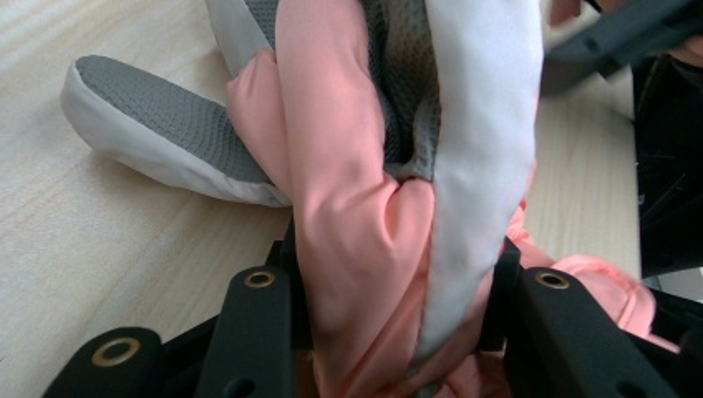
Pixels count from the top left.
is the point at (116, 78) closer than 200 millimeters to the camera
Yes
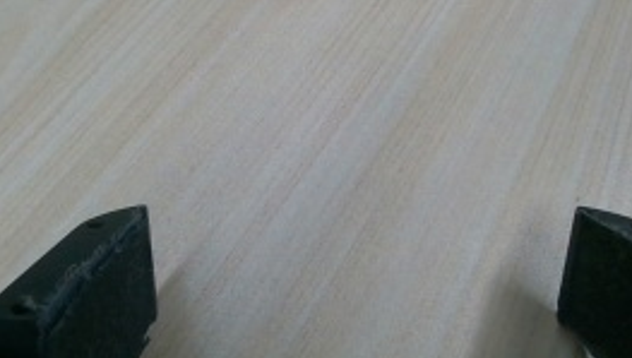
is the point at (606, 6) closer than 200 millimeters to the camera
Yes
